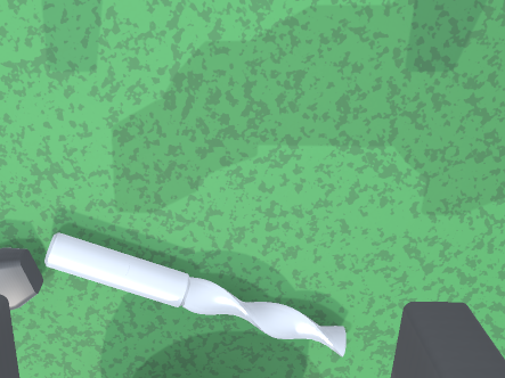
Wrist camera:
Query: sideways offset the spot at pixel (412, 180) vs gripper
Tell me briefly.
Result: Probably 5 cm right.
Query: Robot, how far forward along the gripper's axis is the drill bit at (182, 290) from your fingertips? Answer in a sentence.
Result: I'd say 4 cm.
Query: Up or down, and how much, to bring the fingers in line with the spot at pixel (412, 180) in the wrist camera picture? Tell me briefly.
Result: Estimate: 1 cm up.
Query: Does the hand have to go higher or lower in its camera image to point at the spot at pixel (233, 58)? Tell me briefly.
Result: Up, as the camera sees it.
